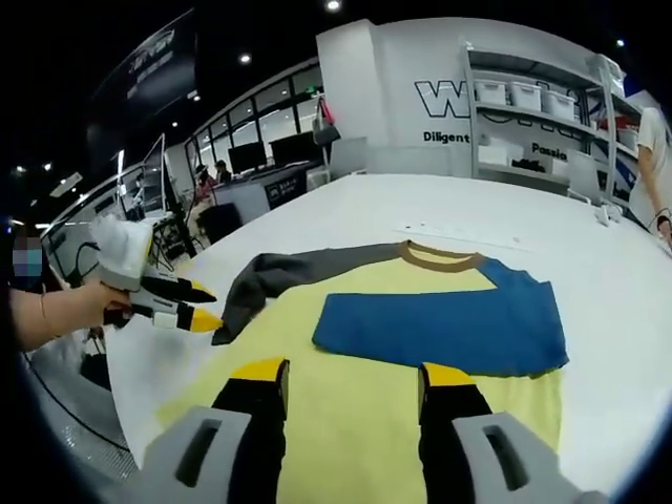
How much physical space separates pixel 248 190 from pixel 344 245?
203.5cm

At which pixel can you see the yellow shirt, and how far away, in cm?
(357, 404), 15.9 cm

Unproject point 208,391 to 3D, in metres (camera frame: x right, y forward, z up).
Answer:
(-0.149, 0.173, -0.137)

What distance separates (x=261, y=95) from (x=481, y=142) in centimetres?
386.5

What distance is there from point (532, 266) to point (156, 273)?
570 millimetres

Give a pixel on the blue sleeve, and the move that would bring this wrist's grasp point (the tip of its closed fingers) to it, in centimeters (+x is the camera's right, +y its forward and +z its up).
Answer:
(441, 327), offset (8.7, 8.4, -1.2)

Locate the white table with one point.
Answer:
(620,306)

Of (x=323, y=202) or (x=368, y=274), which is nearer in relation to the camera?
(x=368, y=274)

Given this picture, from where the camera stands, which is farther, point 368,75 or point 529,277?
point 368,75

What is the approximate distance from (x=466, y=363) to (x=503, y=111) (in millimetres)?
2335

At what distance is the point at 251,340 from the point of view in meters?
0.23

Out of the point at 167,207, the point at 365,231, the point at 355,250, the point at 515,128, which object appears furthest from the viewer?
the point at 515,128

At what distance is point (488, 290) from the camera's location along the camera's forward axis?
0.791 feet

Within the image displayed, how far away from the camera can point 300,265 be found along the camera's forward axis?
35.6cm

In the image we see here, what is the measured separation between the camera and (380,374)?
0.18 meters

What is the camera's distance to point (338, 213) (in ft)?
1.89

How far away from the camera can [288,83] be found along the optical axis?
2.81 metres

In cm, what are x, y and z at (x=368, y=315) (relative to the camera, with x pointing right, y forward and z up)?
(2.3, 24.5, -5.9)

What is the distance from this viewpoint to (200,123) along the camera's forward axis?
3.81 meters

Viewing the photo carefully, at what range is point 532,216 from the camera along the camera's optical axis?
42.4 centimetres
